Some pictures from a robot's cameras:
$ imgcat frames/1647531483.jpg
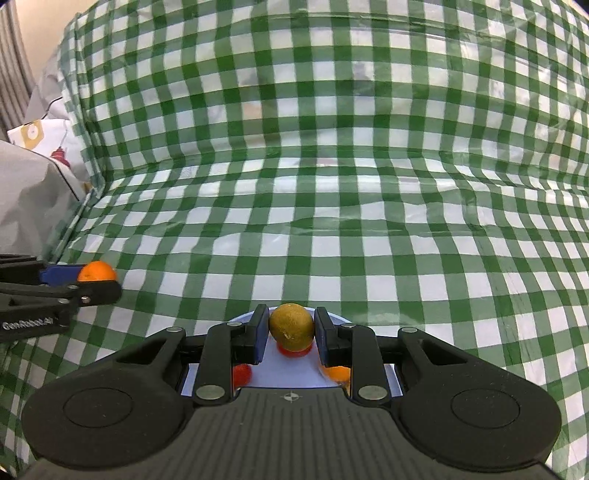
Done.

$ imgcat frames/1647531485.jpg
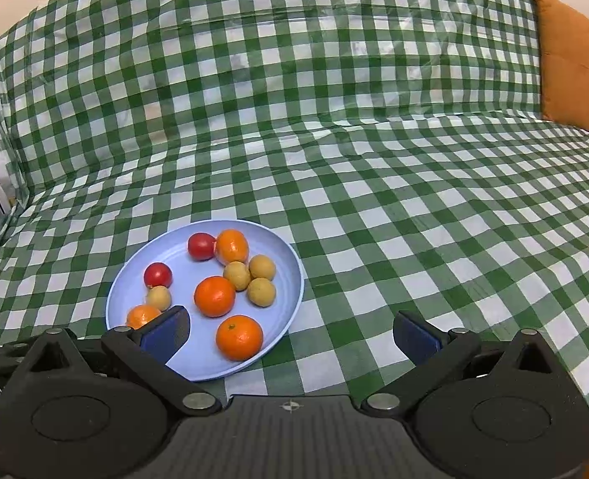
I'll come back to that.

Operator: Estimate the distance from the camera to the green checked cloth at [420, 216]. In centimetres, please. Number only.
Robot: 37.7
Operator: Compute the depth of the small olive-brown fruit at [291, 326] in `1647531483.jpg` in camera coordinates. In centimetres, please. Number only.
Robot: 13.4
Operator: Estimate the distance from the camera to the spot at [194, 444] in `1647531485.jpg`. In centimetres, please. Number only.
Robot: 4.4
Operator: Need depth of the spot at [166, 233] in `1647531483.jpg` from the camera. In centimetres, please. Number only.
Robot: 37.3
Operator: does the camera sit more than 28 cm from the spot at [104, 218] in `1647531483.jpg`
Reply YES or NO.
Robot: YES.
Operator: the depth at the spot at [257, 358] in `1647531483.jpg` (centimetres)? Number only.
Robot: 9.7
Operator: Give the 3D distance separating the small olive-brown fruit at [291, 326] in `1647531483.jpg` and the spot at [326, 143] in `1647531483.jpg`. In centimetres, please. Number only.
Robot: 38.7
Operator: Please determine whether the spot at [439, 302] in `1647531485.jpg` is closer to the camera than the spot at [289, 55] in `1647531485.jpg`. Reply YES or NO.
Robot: YES.
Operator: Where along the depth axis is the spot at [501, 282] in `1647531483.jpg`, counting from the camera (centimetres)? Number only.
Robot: 26.4
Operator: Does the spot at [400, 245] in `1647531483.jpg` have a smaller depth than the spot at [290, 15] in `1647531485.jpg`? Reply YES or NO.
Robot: YES.
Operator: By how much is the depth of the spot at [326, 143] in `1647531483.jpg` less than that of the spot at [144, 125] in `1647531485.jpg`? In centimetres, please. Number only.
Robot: 9.7
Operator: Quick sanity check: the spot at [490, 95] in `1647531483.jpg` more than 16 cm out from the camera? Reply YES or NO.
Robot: YES.
